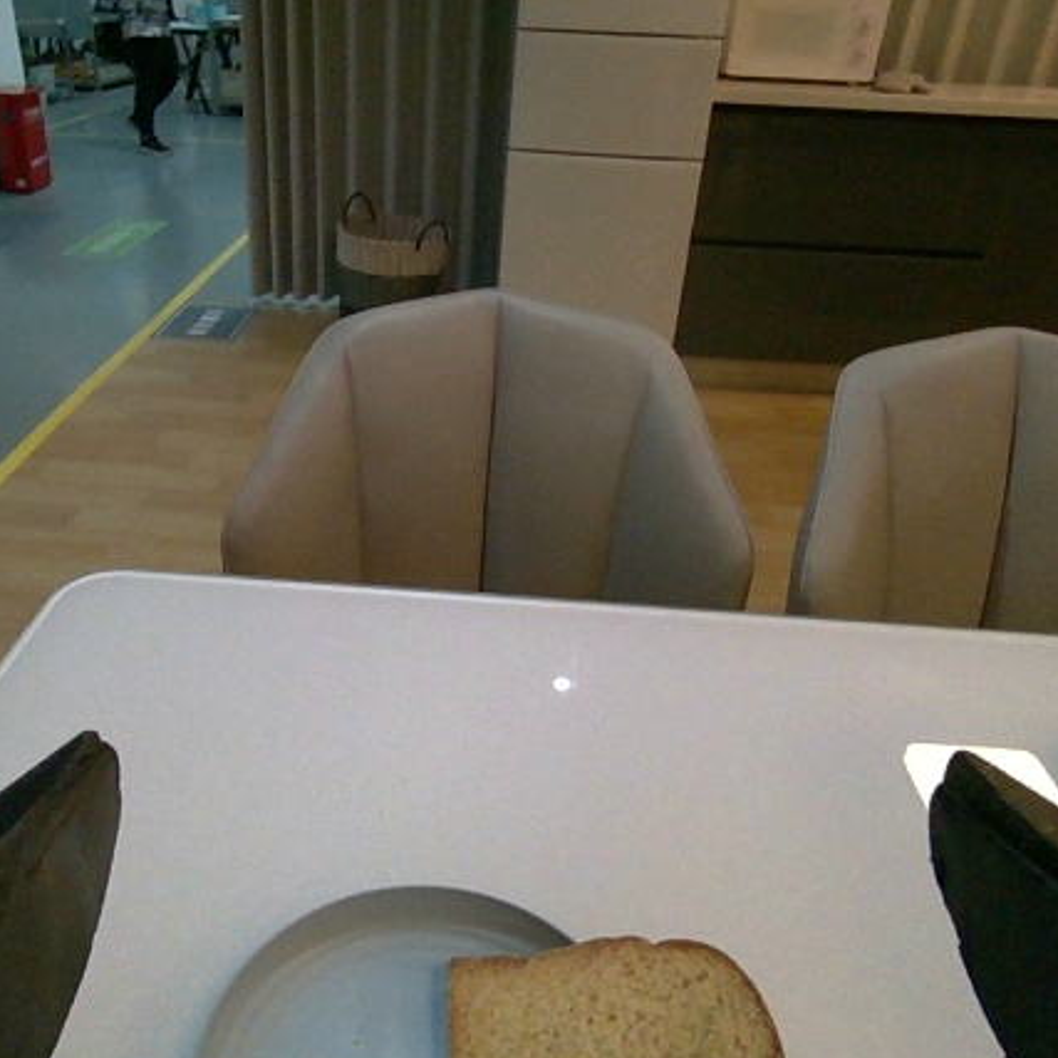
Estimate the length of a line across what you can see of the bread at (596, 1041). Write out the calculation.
Physical size: about 13.8 cm
Endpoints: (449, 1041), (779, 1041)
Size in pixels = 779 - 449 = 330 px
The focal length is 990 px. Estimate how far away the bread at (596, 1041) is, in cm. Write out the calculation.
Depth = focal length * physical size / size in pixels = 990 * 13.8 / 330 = 41.4 cm
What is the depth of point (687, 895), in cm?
54.1
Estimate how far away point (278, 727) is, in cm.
67.3
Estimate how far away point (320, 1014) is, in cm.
46.6
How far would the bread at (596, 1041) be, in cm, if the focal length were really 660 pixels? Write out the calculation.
Depth = focal length * physical size / size in pixels = 660 * 13.8 / 330 = 27.6 cm
